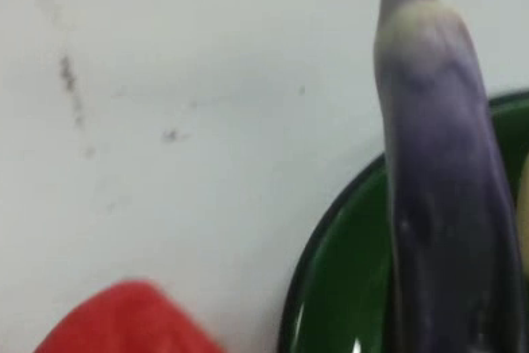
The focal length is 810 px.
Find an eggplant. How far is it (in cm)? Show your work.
Position in the image: (459, 303)
Opposite edges: (393, 266), (520, 260)
Size in the image = sqrt((520 - 393)**2 + (266 - 260)**2) = 127 px
Real size ~ 2.4 cm
Distance = focal length * real size / size in the image = 810 * 2.4 / 127 = 15.3 cm
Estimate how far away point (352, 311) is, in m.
0.306
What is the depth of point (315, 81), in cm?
35.9
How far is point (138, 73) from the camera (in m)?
0.366
